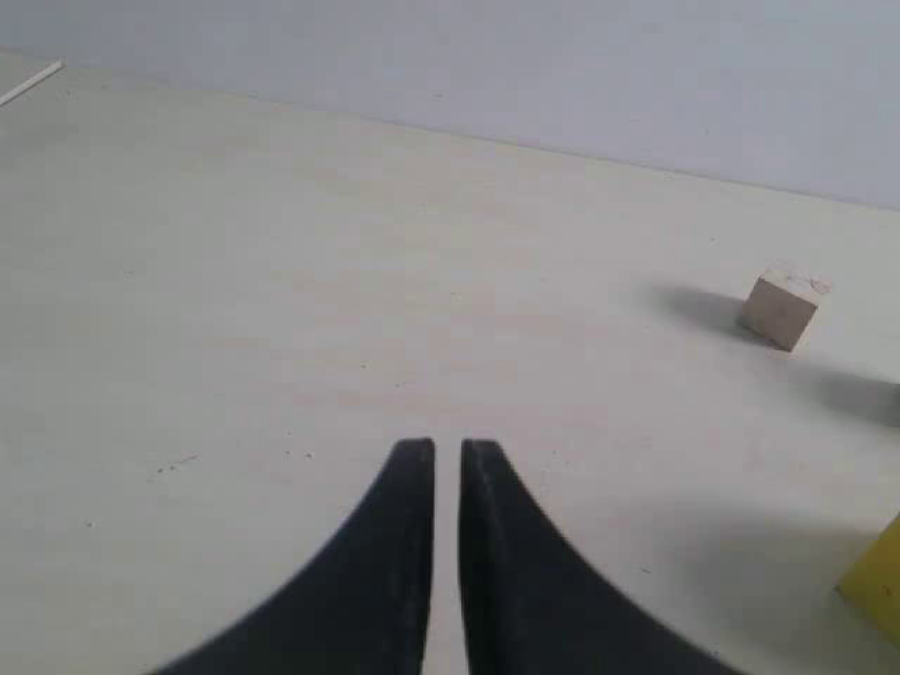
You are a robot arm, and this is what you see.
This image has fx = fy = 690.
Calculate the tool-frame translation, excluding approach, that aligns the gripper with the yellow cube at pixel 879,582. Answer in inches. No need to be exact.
right 7, then down 6
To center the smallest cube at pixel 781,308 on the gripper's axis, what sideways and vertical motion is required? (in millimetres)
right 215, then down 89
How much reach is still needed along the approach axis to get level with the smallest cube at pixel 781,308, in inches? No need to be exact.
13
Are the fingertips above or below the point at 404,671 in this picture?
above
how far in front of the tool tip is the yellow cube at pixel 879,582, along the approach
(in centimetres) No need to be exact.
14
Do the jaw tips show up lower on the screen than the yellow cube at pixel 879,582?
no
